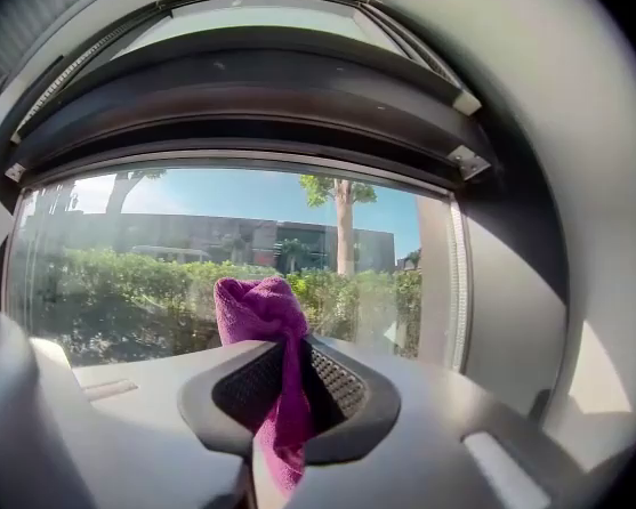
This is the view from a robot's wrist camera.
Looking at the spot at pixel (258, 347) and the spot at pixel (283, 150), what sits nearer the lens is the spot at pixel (258, 347).
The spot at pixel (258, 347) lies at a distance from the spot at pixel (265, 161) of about 0.170 m.
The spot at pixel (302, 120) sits 0.144 m from the camera.
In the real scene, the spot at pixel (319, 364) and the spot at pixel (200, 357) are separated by 0.061 m, point to point.
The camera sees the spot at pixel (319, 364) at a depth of 0.086 m.
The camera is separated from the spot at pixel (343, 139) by 0.154 m.
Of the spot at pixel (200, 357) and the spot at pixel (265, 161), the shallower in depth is the spot at pixel (200, 357).
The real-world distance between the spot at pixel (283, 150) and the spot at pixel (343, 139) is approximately 0.060 m.
